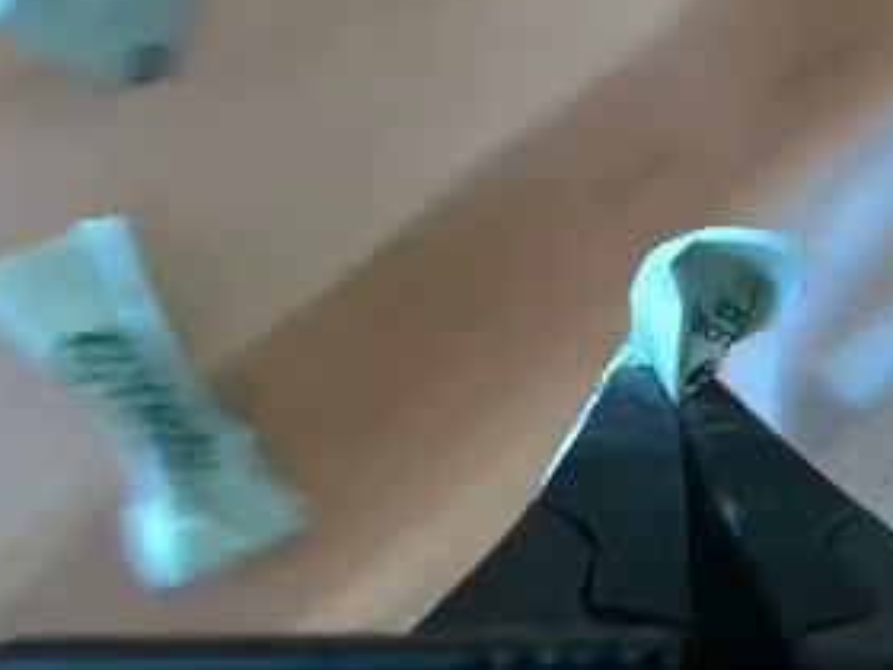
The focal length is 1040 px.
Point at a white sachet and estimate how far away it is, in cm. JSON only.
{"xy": [62, 301], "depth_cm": 16.5}
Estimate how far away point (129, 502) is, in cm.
17.3
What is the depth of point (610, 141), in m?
0.19
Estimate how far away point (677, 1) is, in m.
0.19
